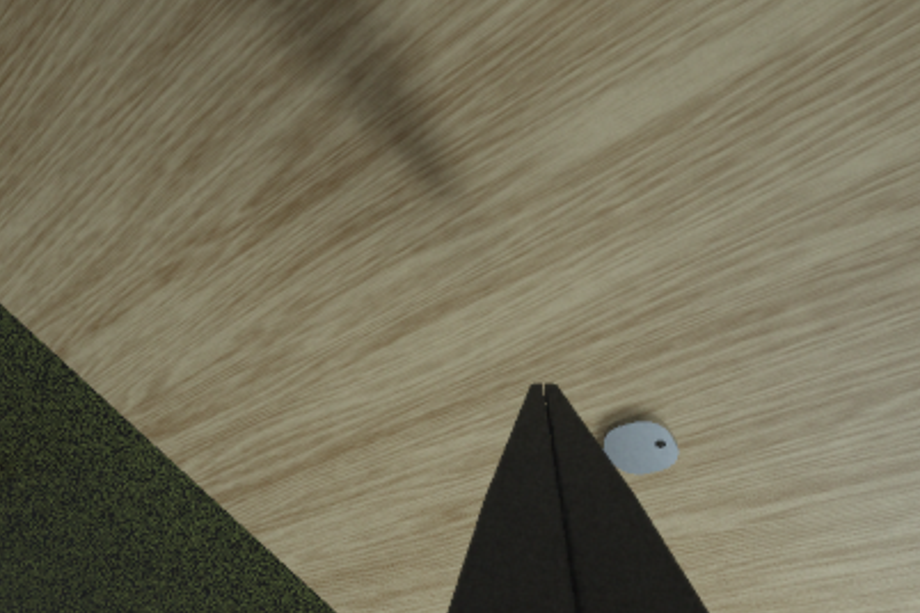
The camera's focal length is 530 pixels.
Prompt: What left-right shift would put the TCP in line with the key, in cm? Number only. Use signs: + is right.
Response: +4

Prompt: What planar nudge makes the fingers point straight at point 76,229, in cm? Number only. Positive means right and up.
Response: (-18, +2)

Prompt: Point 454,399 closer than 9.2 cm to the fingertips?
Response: yes

